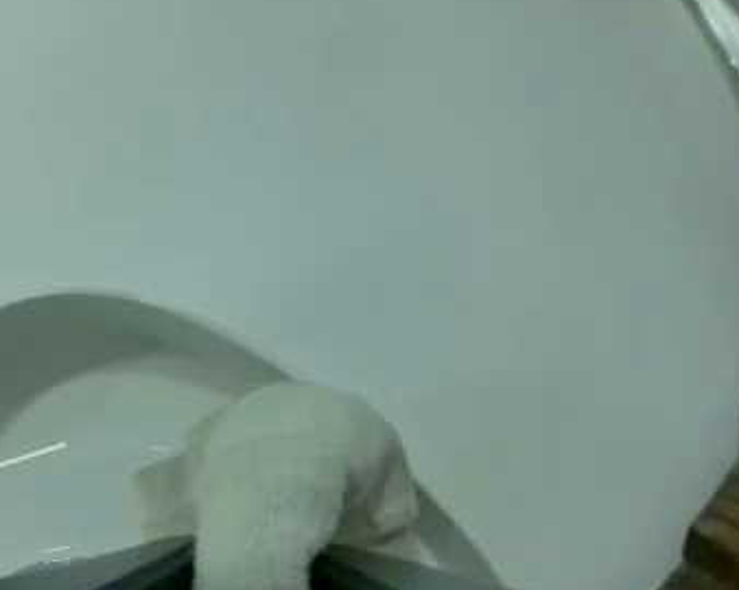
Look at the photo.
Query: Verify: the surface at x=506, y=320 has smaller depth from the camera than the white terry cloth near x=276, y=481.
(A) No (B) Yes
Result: (A)
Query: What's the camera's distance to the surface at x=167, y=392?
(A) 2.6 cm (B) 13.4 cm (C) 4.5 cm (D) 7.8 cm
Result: (B)
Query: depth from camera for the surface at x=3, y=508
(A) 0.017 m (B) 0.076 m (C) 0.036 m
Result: (B)
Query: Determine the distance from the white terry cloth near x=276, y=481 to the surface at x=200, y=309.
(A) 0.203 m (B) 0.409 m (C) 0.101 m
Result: (A)
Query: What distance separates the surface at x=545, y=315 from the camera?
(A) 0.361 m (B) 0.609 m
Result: (A)
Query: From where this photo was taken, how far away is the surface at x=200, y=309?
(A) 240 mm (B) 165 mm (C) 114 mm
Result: (A)
